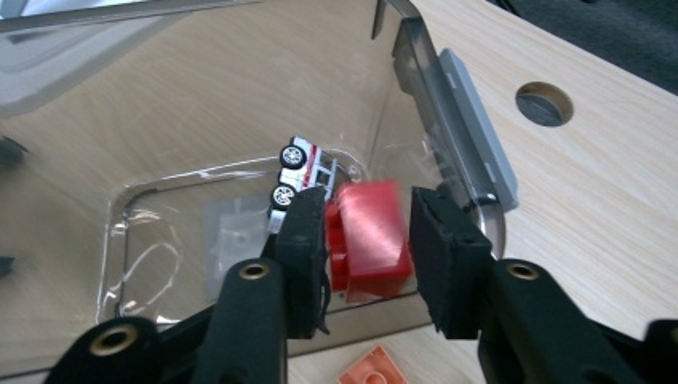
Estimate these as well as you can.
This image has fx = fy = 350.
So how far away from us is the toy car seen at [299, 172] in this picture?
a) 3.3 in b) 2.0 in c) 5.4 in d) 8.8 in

d) 8.8 in

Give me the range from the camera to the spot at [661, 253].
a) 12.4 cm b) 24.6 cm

b) 24.6 cm

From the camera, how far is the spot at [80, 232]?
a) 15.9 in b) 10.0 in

b) 10.0 in

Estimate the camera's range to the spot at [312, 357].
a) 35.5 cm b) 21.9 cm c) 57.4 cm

b) 21.9 cm

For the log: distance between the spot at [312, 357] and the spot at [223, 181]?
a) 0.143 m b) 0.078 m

a) 0.143 m

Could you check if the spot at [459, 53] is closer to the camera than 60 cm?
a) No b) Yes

b) Yes

